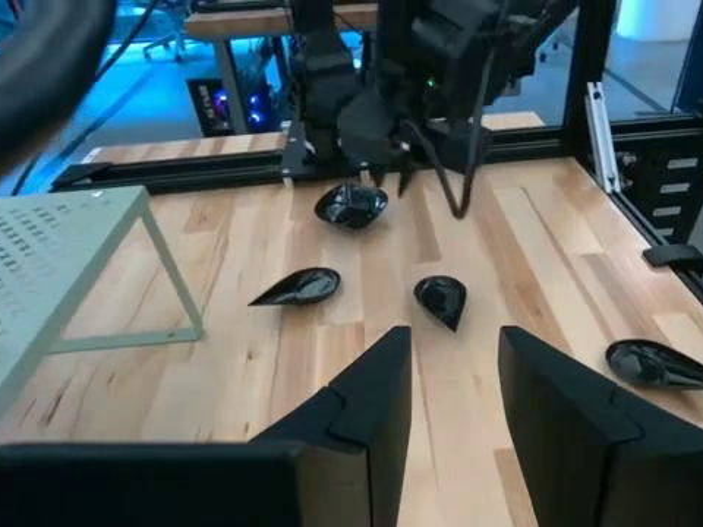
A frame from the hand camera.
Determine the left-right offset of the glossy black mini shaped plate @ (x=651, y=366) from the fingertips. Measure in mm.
right 177
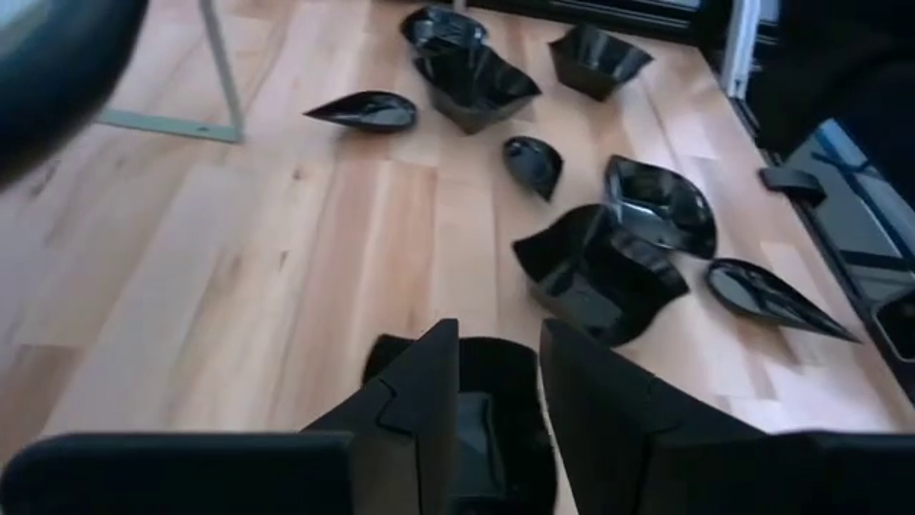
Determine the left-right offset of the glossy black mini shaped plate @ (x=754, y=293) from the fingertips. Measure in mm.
right 195
